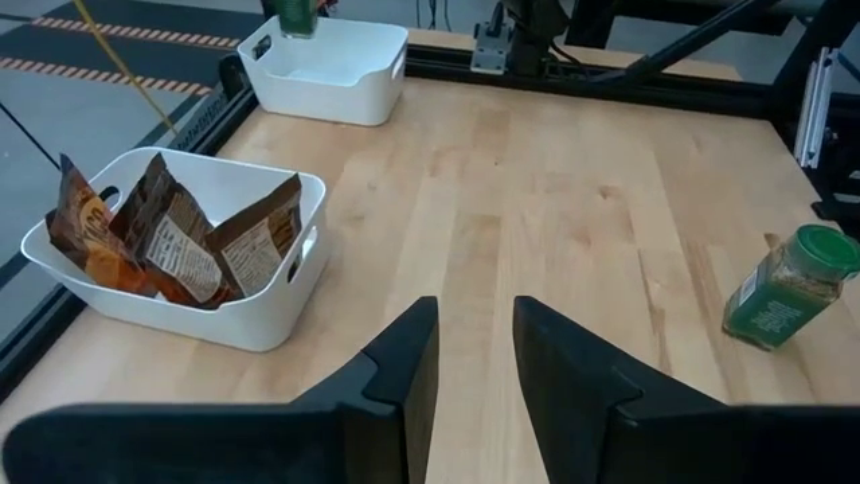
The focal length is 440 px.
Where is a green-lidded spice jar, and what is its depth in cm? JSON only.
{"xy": [300, 28], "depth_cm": 54.1}
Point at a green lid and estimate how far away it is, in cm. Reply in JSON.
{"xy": [823, 249], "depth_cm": 30.6}
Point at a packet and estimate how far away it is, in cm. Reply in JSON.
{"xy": [249, 242], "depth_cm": 29.7}
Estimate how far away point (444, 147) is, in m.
0.550
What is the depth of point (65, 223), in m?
0.295
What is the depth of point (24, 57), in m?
2.460
